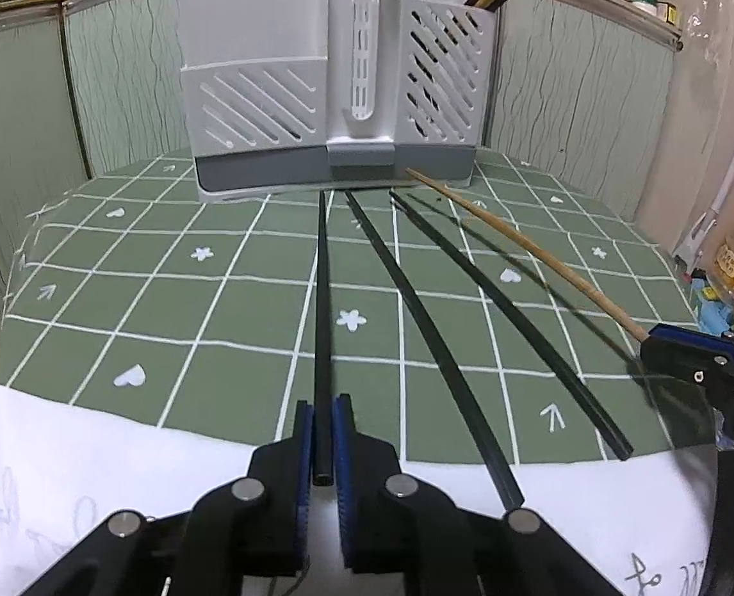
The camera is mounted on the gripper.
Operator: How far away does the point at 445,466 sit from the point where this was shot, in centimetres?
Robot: 13.8 cm from the camera.
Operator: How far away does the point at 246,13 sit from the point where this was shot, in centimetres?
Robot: 21.7 cm from the camera.
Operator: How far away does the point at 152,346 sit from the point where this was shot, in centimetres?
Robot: 16.8 cm from the camera.
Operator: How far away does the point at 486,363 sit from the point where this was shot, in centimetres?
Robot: 18.1 cm from the camera.
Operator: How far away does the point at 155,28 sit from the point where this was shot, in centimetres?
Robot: 55.7 cm from the camera.
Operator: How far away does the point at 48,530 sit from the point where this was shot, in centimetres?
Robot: 8.9 cm from the camera.
